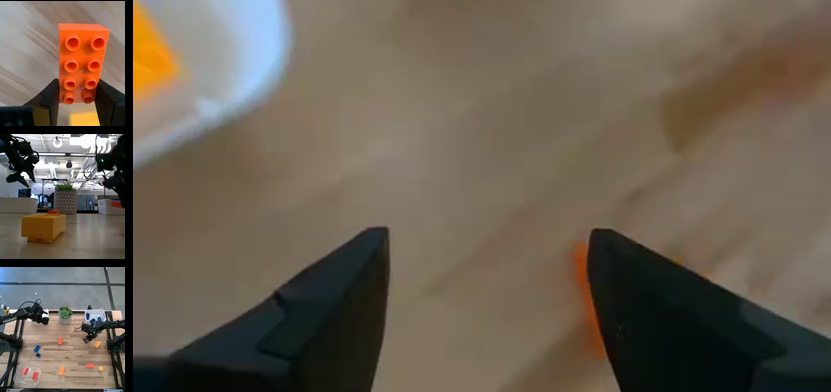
> Quick one: how much further out is the spot at pixel column 456, row 36 than the spot at pixel column 609, row 246? No need to be exact.
~16 centimeters
> Say the depth of the spot at pixel column 550, row 162. No need to be exact.
~29 centimeters
> What distance separates the spot at pixel column 591, row 109 from the camera? No need to be exact.
~31 centimeters
> How much distance separates the camera from the spot at pixel column 446, row 386? No need to be exact.
~26 centimeters
